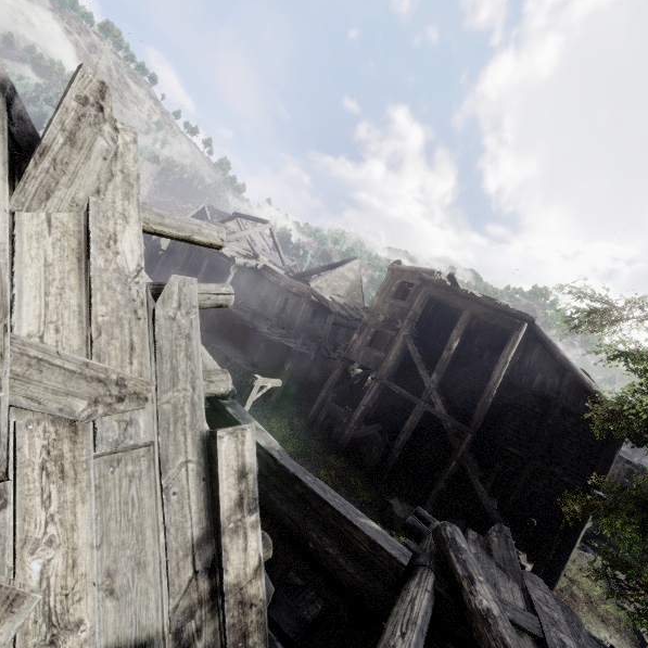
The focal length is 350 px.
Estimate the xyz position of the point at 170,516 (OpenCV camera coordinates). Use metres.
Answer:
(-1.09, 1.37, 2.48)

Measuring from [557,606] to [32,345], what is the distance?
825 cm

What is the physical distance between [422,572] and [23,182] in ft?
18.5

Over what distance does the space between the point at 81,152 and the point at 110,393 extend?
168cm

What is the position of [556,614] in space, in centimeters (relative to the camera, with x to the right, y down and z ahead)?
(359, 449, 529)

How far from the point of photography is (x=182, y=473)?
2.60 metres

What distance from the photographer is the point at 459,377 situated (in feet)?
57.8

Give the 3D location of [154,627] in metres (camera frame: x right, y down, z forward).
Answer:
(-1.11, 2.00, 2.28)

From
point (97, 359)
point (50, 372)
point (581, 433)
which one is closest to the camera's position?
point (50, 372)

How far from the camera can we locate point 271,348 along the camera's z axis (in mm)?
22169

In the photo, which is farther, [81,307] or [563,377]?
[563,377]

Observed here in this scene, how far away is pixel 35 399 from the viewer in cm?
204

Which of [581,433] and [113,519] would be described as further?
[581,433]

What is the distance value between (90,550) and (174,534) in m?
0.52

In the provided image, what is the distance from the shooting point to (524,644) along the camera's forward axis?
4.20m

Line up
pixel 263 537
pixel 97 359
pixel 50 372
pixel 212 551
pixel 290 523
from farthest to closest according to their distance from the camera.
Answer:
pixel 290 523, pixel 263 537, pixel 212 551, pixel 97 359, pixel 50 372

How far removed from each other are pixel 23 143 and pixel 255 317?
63.6ft

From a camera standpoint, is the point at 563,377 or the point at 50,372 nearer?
the point at 50,372

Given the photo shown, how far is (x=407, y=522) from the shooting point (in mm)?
6227

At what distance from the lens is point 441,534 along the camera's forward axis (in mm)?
5045

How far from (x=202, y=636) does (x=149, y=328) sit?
89.3 inches

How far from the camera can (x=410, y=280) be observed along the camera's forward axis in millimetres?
17561

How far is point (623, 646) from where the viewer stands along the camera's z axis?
1389 centimetres
